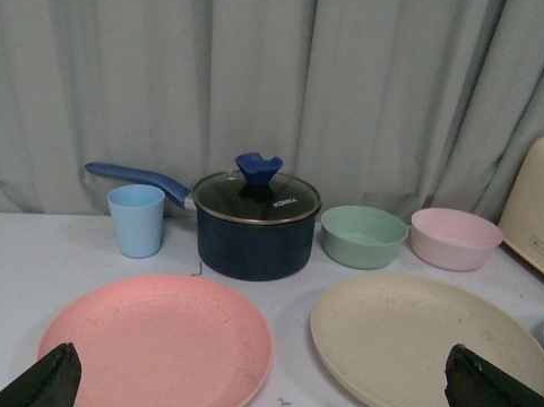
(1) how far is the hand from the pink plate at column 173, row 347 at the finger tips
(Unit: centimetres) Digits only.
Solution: 37.7
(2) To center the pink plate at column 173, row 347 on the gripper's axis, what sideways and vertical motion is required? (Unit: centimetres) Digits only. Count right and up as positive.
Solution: -4.9, -24.9
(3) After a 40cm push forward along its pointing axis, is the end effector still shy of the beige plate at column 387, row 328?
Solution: No
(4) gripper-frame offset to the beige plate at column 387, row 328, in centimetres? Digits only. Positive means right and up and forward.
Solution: +18.5, -25.1, +31.1
